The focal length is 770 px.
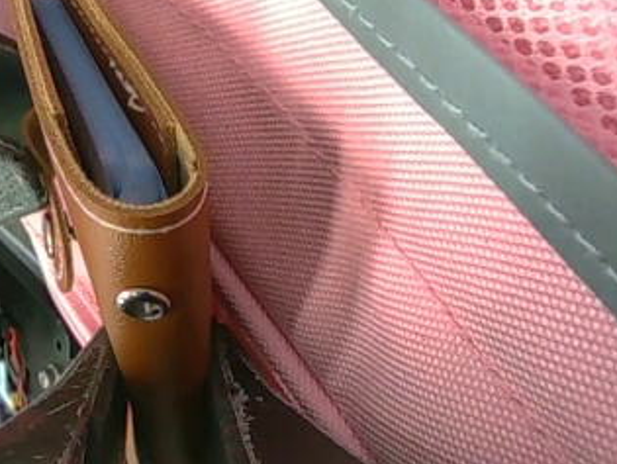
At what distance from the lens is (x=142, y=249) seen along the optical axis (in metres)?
0.091

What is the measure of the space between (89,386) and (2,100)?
0.311ft

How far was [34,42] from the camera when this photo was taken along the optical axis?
0.393ft

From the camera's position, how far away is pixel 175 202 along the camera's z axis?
89 millimetres

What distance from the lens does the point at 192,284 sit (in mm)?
99

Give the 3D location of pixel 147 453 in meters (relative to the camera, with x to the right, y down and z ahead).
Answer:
(-0.027, 0.037, 0.127)

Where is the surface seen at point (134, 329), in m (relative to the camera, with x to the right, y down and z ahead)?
(-0.024, 0.013, 0.102)

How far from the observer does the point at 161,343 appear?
104 mm

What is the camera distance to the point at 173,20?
0.126 meters

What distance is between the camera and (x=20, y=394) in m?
0.440

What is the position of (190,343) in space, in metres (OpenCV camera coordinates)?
(-0.017, 0.016, 0.107)

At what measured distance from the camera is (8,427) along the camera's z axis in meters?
0.089

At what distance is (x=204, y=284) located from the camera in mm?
102
